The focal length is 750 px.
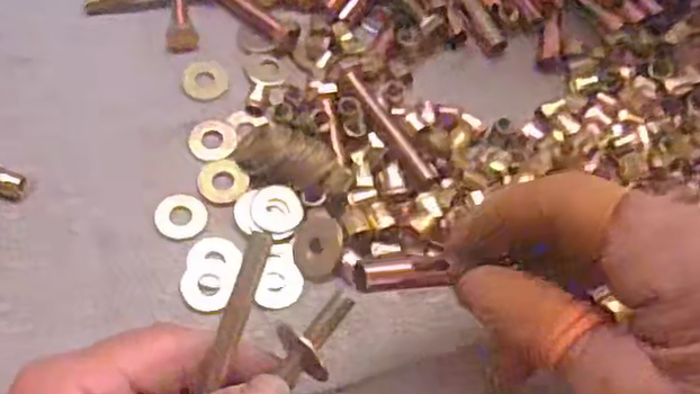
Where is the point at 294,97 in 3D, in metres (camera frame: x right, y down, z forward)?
(-0.024, -0.041, 0.318)

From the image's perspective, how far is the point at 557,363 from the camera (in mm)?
215

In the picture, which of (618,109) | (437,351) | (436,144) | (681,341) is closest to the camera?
(681,341)

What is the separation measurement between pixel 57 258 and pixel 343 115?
128 millimetres

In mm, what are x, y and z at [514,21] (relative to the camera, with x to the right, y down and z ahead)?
(72, -78, 360)

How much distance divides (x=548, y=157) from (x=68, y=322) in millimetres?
200

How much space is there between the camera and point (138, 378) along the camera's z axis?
0.643ft

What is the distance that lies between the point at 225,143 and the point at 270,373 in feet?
0.398

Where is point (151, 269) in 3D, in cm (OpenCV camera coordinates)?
(-7.6, 2.8, 27.6)

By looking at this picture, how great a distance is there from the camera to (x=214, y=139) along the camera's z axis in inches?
12.25

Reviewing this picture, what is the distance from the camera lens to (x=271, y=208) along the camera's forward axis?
29.1 centimetres

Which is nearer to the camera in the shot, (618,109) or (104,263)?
(104,263)

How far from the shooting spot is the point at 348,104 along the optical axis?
314 millimetres

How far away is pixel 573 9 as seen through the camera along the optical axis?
0.362 meters

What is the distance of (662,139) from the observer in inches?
12.96

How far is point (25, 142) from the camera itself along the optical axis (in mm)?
295

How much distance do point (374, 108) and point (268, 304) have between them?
3.73 inches

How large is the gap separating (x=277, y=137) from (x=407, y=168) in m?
0.054

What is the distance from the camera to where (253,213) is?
29.0 centimetres

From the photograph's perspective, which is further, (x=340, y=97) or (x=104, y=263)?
(x=340, y=97)

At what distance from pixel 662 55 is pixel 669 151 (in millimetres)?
48

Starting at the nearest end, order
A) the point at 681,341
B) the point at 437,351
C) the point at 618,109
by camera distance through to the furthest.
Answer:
the point at 681,341
the point at 437,351
the point at 618,109
